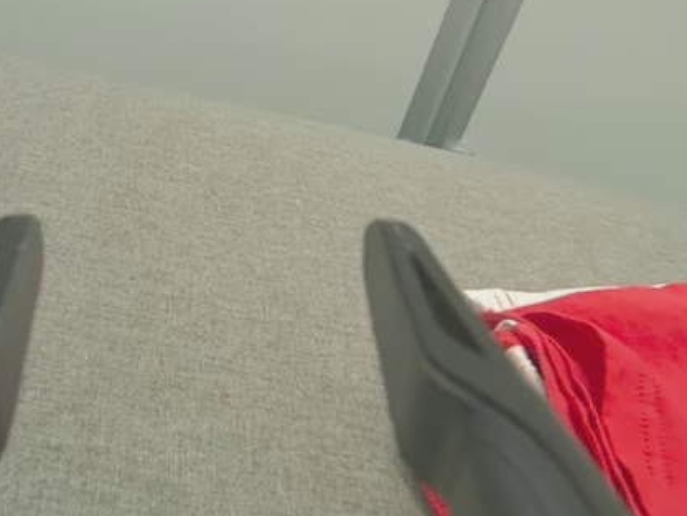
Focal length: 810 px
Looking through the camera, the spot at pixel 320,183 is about 16.3 inches away.
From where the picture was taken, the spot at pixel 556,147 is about 35.4 inches away.
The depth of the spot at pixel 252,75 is 31.2 inches.
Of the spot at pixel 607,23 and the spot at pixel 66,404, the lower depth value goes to the spot at pixel 66,404.
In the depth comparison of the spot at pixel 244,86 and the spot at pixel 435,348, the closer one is the spot at pixel 435,348.
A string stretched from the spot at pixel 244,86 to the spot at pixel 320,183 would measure 16.3 inches.
